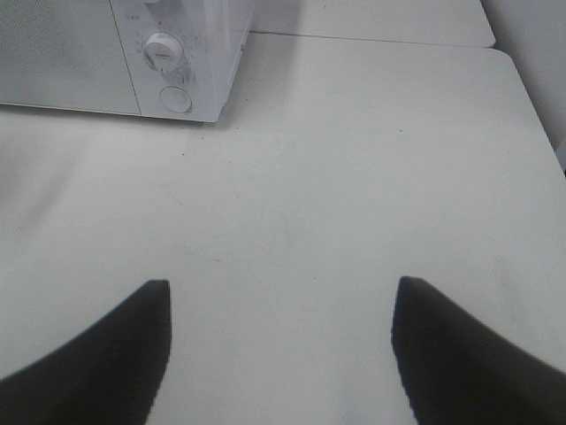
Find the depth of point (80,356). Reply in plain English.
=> That's 0.079 m.
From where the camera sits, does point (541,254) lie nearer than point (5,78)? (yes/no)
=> Yes.
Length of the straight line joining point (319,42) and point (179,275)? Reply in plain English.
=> Estimated: 0.445 m.
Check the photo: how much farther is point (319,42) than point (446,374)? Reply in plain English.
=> 0.597 m.
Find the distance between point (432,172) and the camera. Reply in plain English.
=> Close to 0.503 m.
